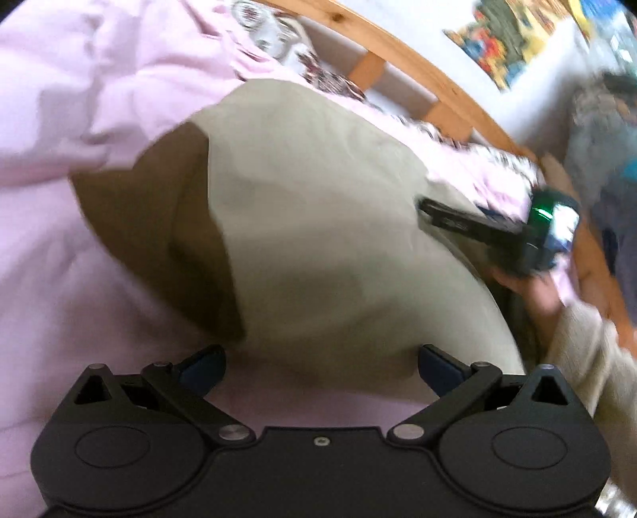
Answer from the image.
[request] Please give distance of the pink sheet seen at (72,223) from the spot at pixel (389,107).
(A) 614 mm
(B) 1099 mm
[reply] A
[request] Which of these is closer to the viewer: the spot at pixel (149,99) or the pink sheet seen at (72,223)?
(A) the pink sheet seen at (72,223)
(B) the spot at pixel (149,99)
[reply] A
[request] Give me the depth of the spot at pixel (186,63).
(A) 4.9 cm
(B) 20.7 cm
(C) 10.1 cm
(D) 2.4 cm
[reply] B
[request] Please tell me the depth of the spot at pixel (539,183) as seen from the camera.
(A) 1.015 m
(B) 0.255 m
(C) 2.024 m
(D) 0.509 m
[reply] D
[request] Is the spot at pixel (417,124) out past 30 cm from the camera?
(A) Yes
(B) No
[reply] A
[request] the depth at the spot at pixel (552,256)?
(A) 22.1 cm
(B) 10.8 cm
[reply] A
